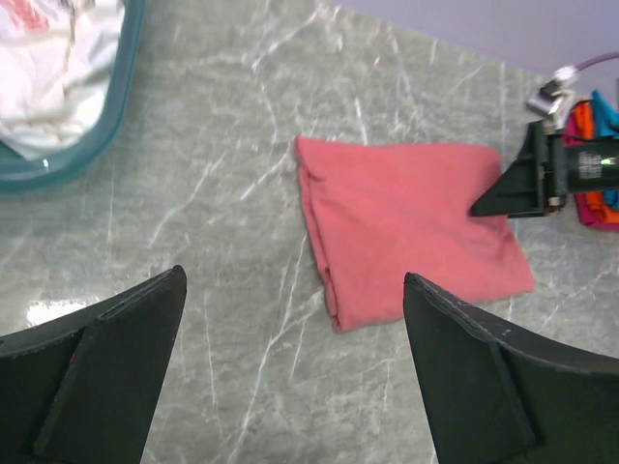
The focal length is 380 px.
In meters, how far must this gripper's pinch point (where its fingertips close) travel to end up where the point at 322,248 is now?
0.247

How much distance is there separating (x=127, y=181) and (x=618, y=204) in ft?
2.226

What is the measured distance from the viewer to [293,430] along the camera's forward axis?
0.341 meters

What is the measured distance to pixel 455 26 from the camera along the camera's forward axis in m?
0.608

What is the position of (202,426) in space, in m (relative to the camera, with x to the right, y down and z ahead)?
(-0.089, 0.162, 0.316)

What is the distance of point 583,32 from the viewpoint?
0.629 m

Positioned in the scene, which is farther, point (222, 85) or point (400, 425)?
point (222, 85)

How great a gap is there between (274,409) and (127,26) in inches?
14.18

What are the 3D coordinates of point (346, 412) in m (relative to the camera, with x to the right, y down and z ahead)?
(0.037, 0.172, 0.365)

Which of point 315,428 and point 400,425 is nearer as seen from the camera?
point 315,428

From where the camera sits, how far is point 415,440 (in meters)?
0.381

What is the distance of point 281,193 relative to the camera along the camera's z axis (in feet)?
1.371

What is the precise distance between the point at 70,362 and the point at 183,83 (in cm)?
40.1

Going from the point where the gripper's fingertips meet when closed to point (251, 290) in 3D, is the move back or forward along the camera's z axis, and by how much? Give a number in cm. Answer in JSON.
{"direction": "forward", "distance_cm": 22.1}

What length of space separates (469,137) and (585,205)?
0.226 meters

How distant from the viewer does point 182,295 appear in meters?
0.147

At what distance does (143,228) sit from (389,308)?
25.4 cm

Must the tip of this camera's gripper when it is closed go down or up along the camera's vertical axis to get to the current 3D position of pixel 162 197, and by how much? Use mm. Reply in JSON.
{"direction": "up", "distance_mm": 53}

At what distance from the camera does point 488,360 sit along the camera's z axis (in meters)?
0.078

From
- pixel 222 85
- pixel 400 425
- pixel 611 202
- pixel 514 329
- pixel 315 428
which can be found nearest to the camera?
pixel 514 329

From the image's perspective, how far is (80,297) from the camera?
1.029 feet

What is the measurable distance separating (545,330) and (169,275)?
1.730 feet

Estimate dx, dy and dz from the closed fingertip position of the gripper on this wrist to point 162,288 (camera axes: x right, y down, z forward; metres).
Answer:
(-0.043, 0.000, -0.023)

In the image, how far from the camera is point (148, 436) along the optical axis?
0.983 feet

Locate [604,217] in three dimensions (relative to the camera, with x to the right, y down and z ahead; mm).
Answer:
(463, -26, 585)

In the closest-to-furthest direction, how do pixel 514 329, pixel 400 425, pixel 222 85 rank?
pixel 514 329 → pixel 400 425 → pixel 222 85

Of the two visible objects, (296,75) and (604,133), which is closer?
(296,75)
